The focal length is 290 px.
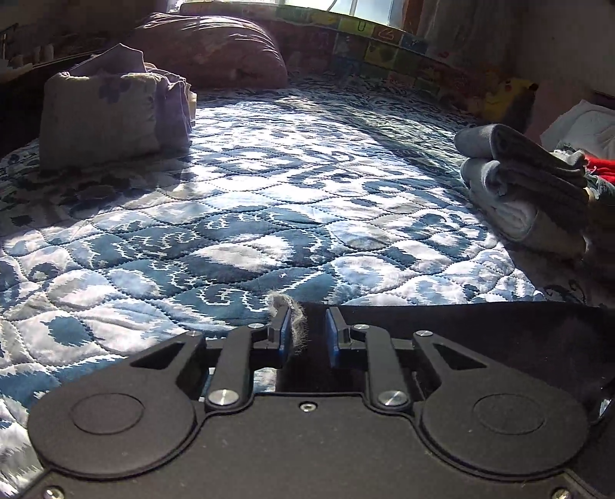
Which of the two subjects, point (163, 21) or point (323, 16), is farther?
point (323, 16)

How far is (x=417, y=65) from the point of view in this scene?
52.39 inches

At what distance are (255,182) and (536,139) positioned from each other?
4.544ft

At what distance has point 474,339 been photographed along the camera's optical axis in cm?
17.9

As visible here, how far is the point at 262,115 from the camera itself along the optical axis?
0.595m

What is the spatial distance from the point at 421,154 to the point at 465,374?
575mm

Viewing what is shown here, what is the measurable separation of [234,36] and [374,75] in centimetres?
91.0

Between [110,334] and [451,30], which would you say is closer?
[110,334]

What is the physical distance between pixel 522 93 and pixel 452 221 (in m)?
1.541

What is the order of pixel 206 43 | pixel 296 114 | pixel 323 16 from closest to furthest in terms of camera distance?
pixel 296 114, pixel 206 43, pixel 323 16

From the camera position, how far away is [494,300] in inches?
9.05

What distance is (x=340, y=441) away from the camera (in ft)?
0.155

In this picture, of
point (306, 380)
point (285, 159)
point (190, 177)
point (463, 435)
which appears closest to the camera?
point (463, 435)

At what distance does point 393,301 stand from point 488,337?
3.33 inches

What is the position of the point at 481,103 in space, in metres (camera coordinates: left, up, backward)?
(-1.062, 0.884, -1.367)

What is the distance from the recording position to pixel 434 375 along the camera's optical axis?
0.068 m

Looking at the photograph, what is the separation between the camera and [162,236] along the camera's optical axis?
22.7 cm

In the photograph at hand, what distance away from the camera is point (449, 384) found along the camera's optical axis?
6.0 cm

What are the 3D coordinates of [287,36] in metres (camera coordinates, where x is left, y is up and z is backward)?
(0.111, 1.106, -1.201)

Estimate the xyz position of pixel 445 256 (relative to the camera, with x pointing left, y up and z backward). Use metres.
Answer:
(-0.139, -0.010, -0.270)

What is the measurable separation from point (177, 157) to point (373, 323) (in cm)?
34.4

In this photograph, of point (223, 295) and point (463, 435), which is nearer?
point (463, 435)

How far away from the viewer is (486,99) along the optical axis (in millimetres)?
1334
